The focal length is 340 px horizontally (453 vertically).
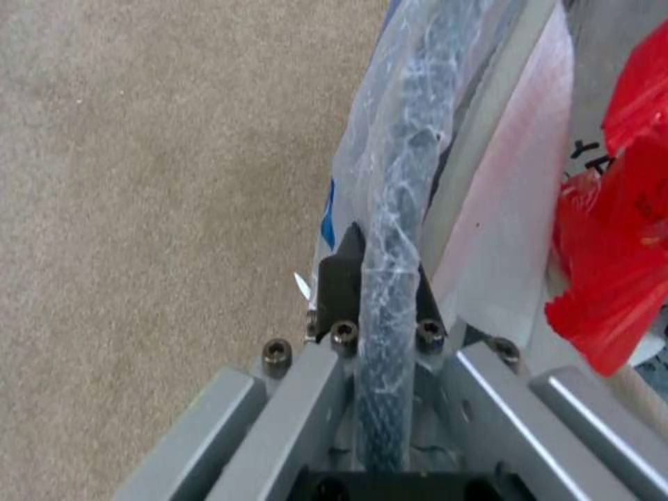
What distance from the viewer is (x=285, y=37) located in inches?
15.99

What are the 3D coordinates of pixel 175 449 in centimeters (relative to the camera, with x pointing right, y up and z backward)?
(-3.1, -2.9, -6.6)

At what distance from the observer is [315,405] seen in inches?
2.95

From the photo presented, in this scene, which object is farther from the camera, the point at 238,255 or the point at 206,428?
the point at 238,255

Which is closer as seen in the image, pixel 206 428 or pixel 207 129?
pixel 206 428

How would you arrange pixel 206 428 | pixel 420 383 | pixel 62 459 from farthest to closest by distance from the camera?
pixel 62 459 > pixel 420 383 > pixel 206 428

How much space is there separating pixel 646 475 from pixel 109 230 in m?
0.43

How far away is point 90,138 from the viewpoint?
1.258ft

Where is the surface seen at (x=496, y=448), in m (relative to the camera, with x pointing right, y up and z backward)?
(0.036, -0.033, -0.076)

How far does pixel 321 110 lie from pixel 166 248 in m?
0.20

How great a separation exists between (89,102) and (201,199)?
0.17 meters

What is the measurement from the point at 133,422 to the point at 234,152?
0.748ft

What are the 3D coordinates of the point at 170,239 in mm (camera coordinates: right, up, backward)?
(-174, 11, -359)

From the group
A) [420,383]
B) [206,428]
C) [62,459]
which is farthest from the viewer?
[62,459]

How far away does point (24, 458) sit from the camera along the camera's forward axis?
31.9 centimetres

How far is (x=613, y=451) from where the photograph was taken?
0.07 meters

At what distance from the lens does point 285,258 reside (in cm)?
35.2

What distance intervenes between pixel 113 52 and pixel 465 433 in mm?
488

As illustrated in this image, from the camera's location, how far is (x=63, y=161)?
378mm

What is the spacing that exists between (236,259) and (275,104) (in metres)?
0.14

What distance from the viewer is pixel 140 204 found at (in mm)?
368

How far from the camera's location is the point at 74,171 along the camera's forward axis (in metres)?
0.38

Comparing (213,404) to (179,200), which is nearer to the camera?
(213,404)
